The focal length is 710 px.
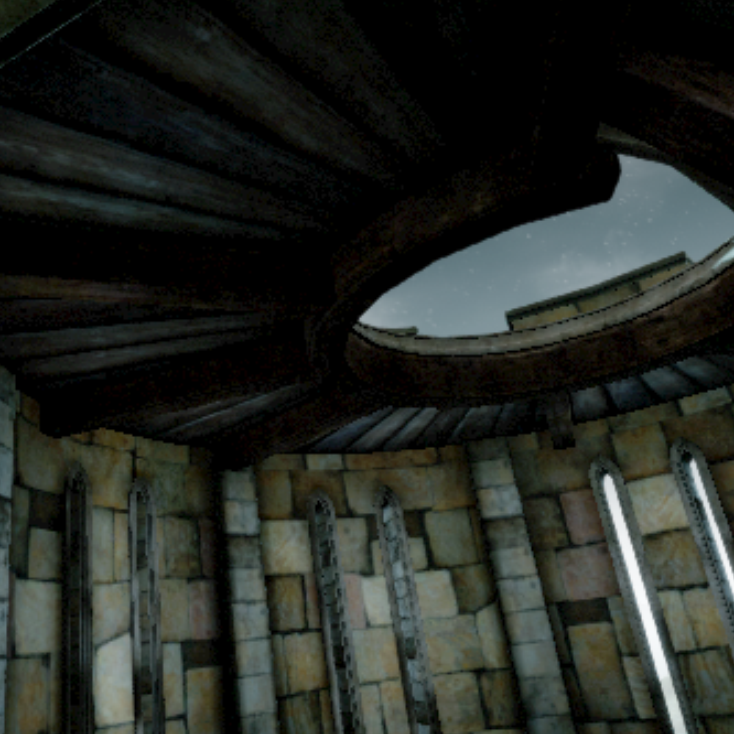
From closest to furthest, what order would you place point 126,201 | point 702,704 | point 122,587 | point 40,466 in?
point 126,201
point 40,466
point 122,587
point 702,704

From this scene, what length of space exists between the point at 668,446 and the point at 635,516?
3.02 feet

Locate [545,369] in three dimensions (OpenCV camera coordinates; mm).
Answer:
(1609, 18, 6897)

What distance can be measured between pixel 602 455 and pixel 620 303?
2980mm

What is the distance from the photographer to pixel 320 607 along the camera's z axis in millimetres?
8228

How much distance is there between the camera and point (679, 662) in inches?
329

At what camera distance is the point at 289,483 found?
8674mm

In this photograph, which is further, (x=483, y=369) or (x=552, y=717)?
(x=552, y=717)

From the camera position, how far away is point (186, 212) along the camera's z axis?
3.79 meters

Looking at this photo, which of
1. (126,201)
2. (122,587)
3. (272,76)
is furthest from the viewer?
(122,587)

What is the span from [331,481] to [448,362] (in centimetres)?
288

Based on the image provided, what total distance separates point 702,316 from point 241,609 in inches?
206

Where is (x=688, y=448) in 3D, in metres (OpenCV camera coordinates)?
(3.64, 0.94, 8.81)

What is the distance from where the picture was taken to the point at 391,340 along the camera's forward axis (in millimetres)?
6617

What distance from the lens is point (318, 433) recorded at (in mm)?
7124

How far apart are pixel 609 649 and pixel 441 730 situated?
2.13 meters

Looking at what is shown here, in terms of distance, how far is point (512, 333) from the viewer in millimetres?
7114

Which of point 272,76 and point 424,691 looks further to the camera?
point 424,691

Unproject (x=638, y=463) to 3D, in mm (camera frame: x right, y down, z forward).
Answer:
(3174, 1163, 9054)

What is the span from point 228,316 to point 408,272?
1497 mm

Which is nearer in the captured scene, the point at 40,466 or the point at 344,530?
the point at 40,466

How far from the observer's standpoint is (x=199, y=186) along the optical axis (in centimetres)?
360

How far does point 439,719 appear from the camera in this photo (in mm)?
8301
